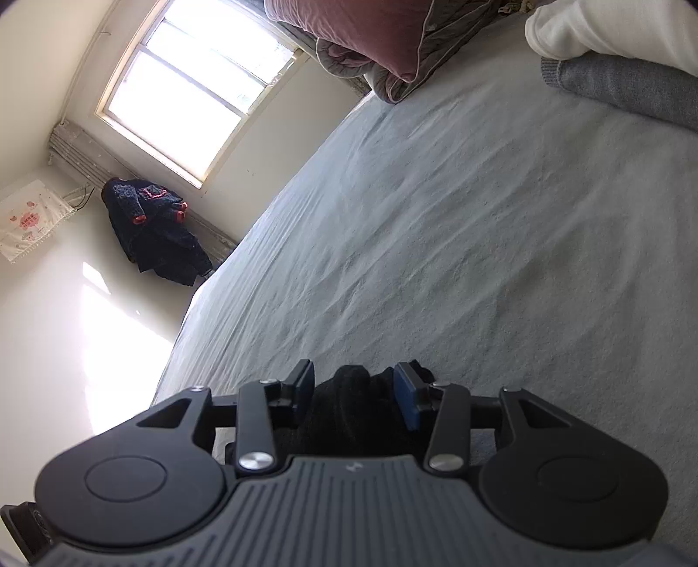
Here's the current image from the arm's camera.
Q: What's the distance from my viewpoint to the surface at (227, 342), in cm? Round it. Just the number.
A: 61
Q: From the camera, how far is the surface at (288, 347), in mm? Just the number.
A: 363
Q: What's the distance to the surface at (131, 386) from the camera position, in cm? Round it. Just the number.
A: 171
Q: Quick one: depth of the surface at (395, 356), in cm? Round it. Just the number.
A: 21
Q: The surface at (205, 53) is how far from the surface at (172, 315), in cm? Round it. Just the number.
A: 214
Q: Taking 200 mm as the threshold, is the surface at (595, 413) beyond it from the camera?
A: no
